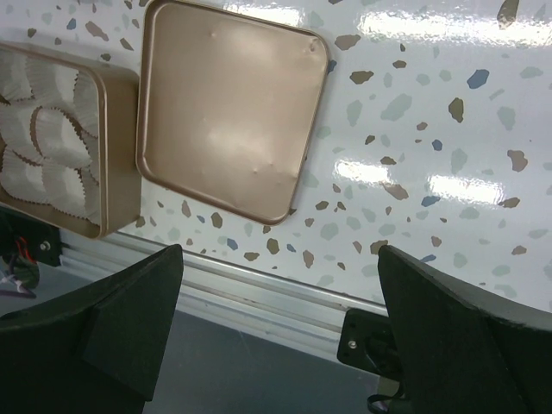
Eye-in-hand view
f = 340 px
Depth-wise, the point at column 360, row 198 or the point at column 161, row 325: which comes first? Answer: the point at column 161, row 325
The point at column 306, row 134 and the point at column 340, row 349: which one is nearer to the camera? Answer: the point at column 306, row 134
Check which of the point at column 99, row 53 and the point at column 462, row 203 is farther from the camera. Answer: the point at column 99, row 53
